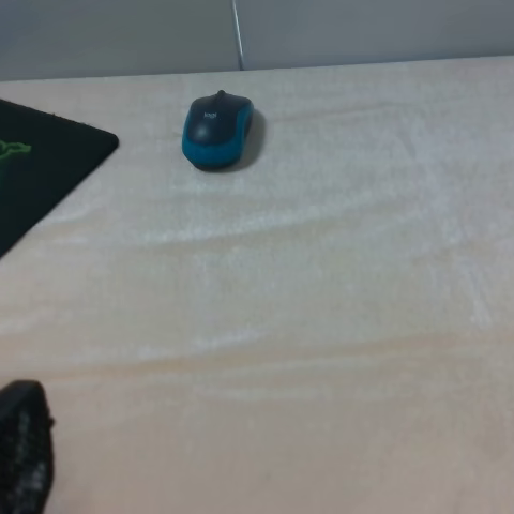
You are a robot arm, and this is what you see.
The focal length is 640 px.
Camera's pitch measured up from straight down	43 degrees
